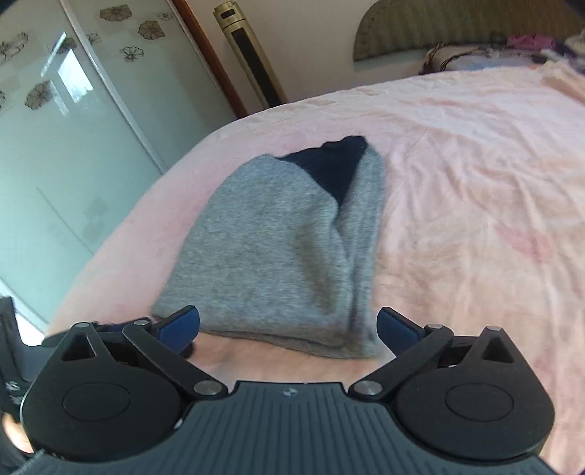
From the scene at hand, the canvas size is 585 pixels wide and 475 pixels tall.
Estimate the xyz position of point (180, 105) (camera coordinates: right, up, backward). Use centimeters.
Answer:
(-52.4, 66.9, -111.2)

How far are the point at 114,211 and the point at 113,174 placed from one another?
0.134 m

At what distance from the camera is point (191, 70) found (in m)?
1.183

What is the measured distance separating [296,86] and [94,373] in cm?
155.5

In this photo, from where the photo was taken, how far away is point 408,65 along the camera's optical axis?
1.043 metres

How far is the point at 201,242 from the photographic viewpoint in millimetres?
234

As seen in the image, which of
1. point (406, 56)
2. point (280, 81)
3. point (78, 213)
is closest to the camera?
point (78, 213)

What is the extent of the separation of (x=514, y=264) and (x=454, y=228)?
61 millimetres

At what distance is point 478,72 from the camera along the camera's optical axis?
1.380 ft

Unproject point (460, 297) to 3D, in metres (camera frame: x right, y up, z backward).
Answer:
(0.105, -0.032, -0.142)

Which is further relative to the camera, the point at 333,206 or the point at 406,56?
the point at 406,56

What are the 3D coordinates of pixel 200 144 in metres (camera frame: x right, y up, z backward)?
(-0.267, 0.302, -0.751)

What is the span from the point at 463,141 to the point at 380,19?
116.0 centimetres

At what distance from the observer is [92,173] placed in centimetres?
70.5

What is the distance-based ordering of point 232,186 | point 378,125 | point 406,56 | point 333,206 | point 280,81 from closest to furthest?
point 333,206 → point 232,186 → point 378,125 → point 406,56 → point 280,81

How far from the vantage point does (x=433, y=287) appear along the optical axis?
6.20 inches

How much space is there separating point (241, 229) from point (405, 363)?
0.177m

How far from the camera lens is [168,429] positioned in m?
0.041

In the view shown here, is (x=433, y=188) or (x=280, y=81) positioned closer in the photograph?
(x=433, y=188)

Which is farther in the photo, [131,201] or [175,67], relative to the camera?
[175,67]

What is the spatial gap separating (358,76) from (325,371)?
4.699ft

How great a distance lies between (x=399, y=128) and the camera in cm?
34.4

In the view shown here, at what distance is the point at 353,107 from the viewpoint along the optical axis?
0.480 m
